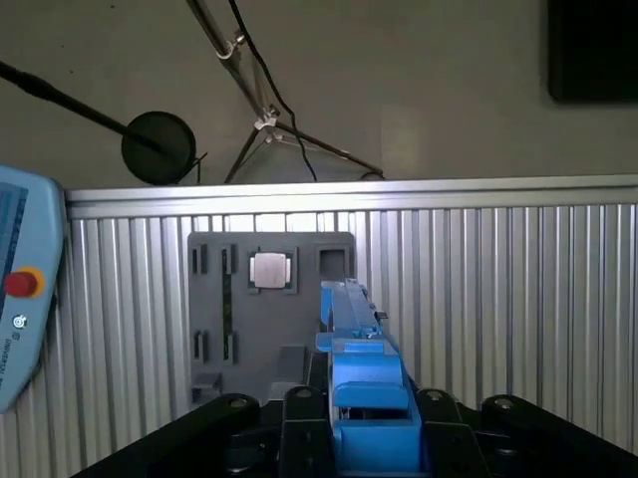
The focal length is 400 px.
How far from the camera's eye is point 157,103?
4.220 ft

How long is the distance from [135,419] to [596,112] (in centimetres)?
156.4

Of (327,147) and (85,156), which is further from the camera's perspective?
(85,156)

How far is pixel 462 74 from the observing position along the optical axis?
4.294 feet

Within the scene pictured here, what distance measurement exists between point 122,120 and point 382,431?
1.430m

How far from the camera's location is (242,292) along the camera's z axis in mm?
488

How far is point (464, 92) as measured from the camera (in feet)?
4.292

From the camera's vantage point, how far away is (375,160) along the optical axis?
4.271ft

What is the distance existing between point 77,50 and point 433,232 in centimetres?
137.3

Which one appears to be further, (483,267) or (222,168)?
(222,168)

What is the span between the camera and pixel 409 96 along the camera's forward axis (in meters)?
1.305

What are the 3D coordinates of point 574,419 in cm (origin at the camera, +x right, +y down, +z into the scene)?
(33.1, 22.7, 50.5)

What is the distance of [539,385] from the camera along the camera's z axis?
50.3 cm

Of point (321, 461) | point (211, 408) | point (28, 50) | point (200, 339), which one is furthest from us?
point (28, 50)

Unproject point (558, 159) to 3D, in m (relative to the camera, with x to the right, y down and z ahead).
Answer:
(0.804, -0.284, 1.310)

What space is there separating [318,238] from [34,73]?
1349mm

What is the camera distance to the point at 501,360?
19.76 inches

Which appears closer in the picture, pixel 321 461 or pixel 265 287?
pixel 321 461

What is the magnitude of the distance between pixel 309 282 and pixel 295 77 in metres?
1.011

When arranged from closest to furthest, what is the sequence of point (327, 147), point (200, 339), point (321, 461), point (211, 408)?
1. point (321, 461)
2. point (211, 408)
3. point (200, 339)
4. point (327, 147)

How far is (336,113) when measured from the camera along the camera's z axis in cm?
129.8

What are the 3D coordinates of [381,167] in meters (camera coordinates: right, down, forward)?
(0.206, -0.253, 1.302)

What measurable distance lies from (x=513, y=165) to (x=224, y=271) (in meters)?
1.168
